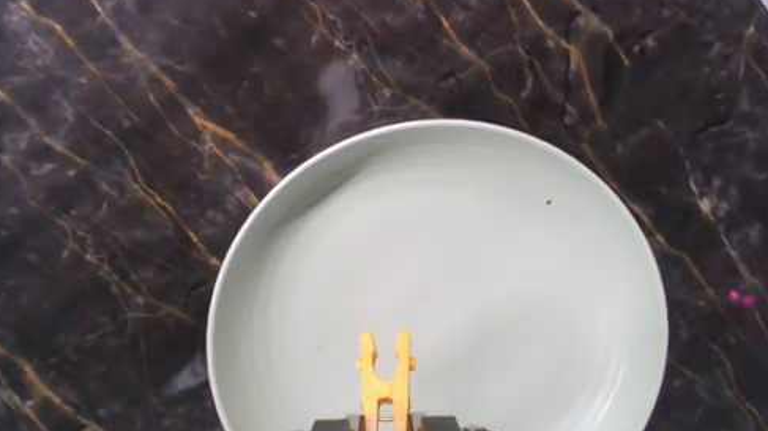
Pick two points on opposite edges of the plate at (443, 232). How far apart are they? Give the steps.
True size: about 18.8 cm
Edges: (216, 282), (662, 299)
Size in the image = sqrt((662 - 216)^2 + (299 - 282)^2) = 446 px
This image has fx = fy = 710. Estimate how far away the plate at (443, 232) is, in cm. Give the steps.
Depth = focal length * true size / size in the image = 710 * 18.8 / 446 = 29.9 cm
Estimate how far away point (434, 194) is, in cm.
31.5
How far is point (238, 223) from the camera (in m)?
0.320
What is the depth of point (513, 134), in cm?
28.5
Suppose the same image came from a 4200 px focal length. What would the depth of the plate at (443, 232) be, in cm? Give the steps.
Depth = focal length * true size / size in the image = 4200 * 18.8 / 446 = 177.0 cm
